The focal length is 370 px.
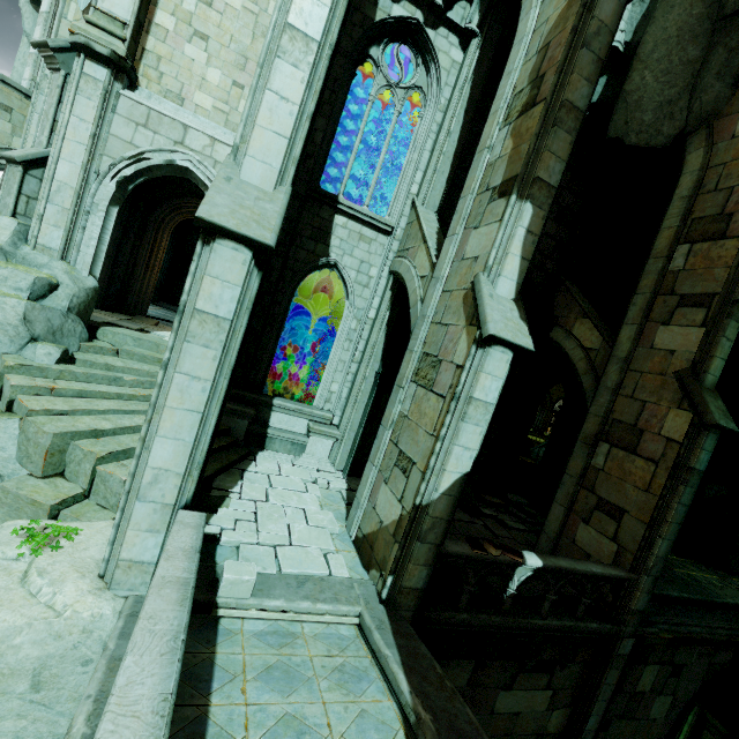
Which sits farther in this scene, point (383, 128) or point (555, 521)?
point (383, 128)

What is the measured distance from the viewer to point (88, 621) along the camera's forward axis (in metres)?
4.43

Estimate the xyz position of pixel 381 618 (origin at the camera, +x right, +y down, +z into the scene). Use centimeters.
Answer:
(20, 402, 597)

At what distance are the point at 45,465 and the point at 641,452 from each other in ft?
40.6

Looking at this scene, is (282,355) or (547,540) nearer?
(547,540)

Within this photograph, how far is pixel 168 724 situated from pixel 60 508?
5.77m

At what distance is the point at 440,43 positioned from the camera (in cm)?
1061

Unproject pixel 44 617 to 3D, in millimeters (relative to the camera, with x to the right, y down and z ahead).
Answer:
(-3735, 2846, 4246)

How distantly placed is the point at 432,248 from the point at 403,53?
1115 centimetres

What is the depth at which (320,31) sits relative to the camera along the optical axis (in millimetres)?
4770

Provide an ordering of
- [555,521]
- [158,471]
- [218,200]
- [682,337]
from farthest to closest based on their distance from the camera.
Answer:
[555,521]
[682,337]
[158,471]
[218,200]

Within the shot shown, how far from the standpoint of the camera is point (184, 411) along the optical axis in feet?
15.4

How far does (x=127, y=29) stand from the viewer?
820cm

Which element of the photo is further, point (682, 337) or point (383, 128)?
point (383, 128)

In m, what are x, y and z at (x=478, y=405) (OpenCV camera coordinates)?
(1.77, 0.59, 6.00)

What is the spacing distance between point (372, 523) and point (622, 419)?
6911 mm

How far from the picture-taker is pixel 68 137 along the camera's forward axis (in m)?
8.19

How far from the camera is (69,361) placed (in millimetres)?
8547

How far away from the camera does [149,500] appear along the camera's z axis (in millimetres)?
4758

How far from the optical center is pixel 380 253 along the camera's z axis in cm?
1134

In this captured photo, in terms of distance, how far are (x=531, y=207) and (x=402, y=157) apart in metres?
9.80

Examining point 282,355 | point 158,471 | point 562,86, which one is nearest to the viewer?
point 158,471

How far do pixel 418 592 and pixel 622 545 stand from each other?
218 inches
